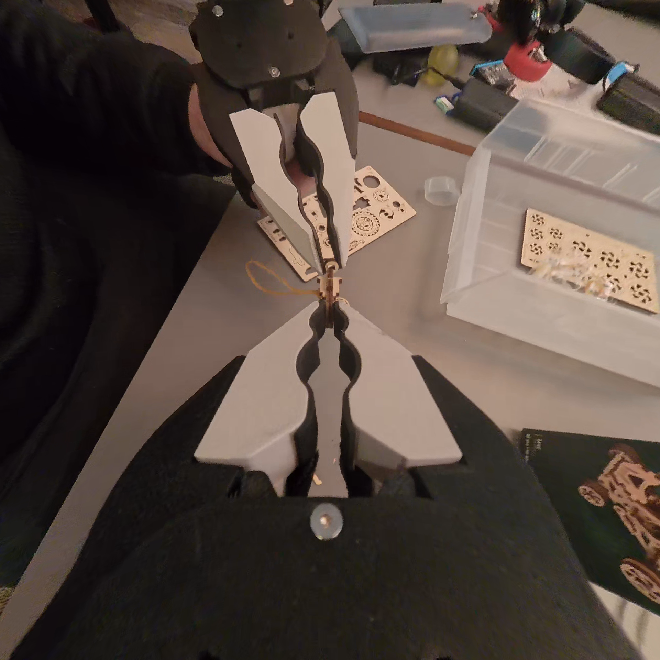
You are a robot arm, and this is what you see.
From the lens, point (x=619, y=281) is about 32.6 centimetres away.
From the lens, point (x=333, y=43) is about 16.6 centimetres away.
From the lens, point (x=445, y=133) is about 38.6 centimetres away.
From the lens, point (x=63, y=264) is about 24.2 centimetres away.
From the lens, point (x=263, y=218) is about 30.6 centimetres away.
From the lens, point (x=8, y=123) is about 26.0 centimetres away.
